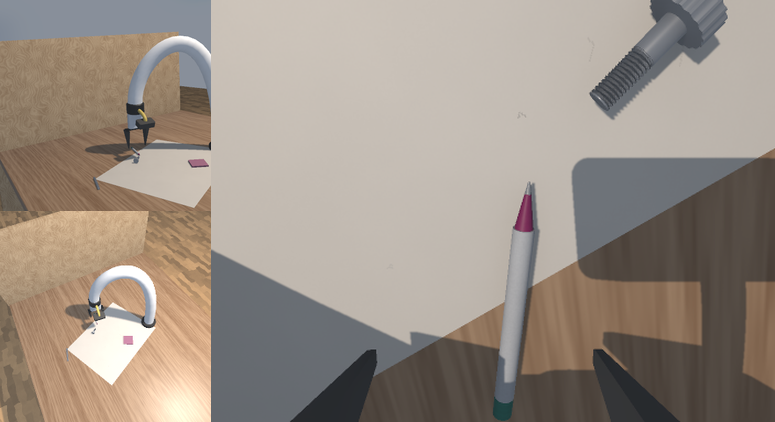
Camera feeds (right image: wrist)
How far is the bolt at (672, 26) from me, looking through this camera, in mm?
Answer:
104 millimeters
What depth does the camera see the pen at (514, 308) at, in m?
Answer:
0.136 meters
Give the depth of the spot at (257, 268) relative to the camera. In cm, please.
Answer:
13.9 centimeters
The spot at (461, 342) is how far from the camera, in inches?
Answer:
5.9 inches
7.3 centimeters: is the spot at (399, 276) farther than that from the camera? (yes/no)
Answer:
yes
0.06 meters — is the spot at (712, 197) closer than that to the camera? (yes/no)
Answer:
no
